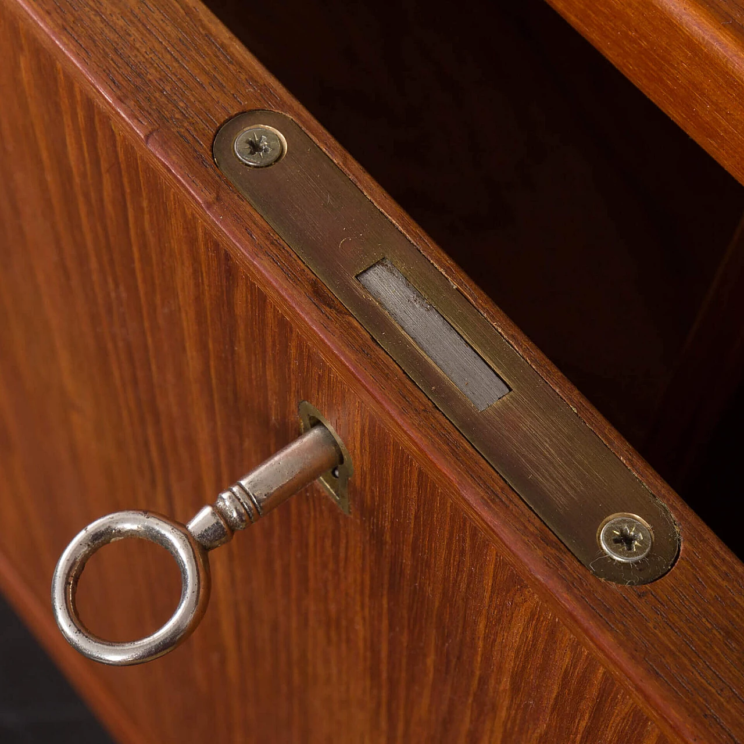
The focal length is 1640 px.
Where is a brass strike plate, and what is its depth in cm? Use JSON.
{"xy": [451, 353], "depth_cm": 19.2}
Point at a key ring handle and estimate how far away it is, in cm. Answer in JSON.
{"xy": [120, 531], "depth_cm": 19.8}
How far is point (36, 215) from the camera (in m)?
0.24
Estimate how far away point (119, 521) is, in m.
0.20
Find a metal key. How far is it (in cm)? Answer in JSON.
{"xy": [194, 542], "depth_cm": 19.7}
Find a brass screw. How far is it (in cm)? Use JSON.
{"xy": [625, 538], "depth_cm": 18.4}
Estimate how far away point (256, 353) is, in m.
0.21
